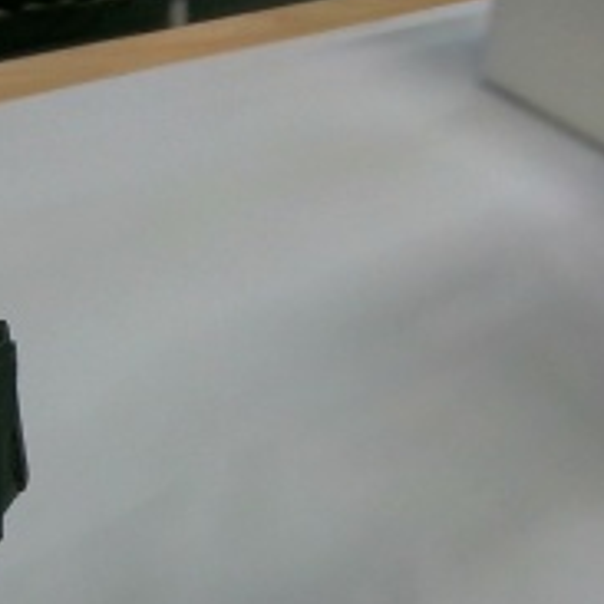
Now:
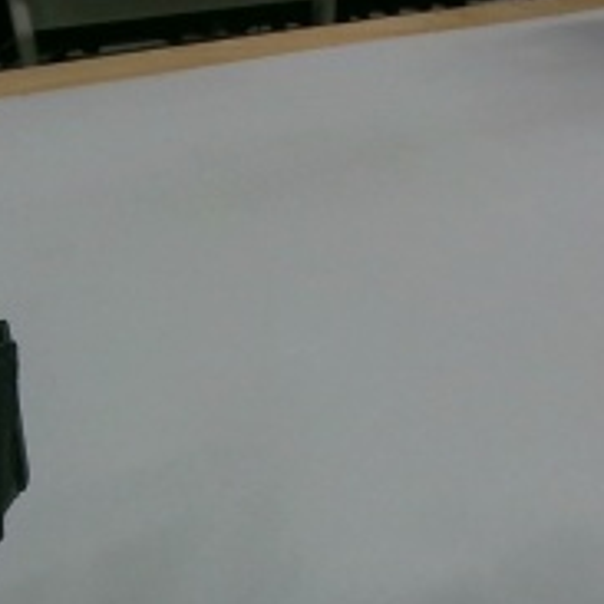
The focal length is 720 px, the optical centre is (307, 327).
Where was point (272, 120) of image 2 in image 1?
[32, 184]
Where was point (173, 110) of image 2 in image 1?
out of view
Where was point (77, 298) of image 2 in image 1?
out of view
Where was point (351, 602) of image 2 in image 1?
out of view
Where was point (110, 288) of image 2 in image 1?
out of view
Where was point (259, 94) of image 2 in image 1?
[23, 146]
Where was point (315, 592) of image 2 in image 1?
out of view
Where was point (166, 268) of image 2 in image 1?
out of view
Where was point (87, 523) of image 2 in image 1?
out of view
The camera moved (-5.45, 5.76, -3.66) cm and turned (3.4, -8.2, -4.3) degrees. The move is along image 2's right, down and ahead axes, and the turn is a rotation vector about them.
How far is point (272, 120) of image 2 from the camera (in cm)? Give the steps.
In image 1: (32, 184)
Lens distortion: small
Corrected for the turn = (32, 184) rotated by (-3.4, 8.2, 4.3) degrees = (156, 218)
Shift in x = 156 - 272 = -116 px
Pixels from centre = 156 - 307 = -151 px
Depth = (focal length * move right - pixels from centre * move ahead) / shift = (720 * (-5.45) - (-151) * (-3.66)) / (-116) = (-3924 - 552.66) / (-116) = -4476.66 / (-116) = 38.6 cm
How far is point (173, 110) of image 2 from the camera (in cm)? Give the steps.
In image 1: out of view, so can't triangulate
Depth by eye ≈ 38.8 cm
